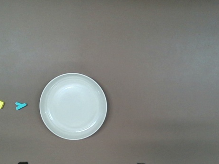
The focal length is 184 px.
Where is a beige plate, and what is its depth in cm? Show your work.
Pixel: (73, 106)
Endpoints: (39, 106), (107, 106)
Size in the image = 107 - 39 = 68 px
Actual size: about 19.9 cm
Depth = focal length * actual size / size in the image = 184 * 19.9 / 68 = 53.8 cm
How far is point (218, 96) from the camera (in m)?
0.545
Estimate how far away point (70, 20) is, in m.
0.532
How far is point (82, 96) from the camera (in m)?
0.549
